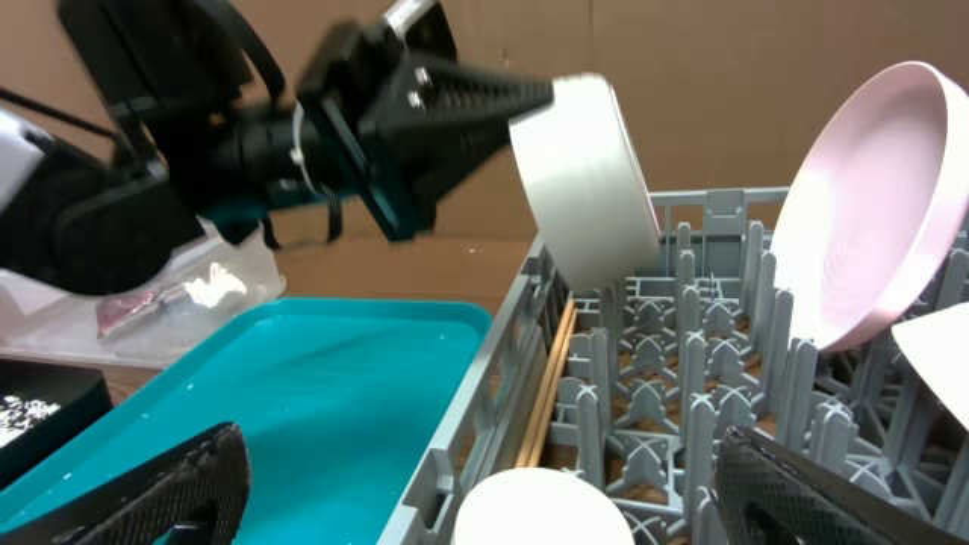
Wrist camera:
tcp to the teal tray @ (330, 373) along the approach axis, how far -> Still 29.4 cm.
In 3D, how far are the fingertips from the pink plate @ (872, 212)? -> The pink plate is 33.2 cm away.
Figure out whether the teal tray lies left or right of the hand. -> I'm going with left.
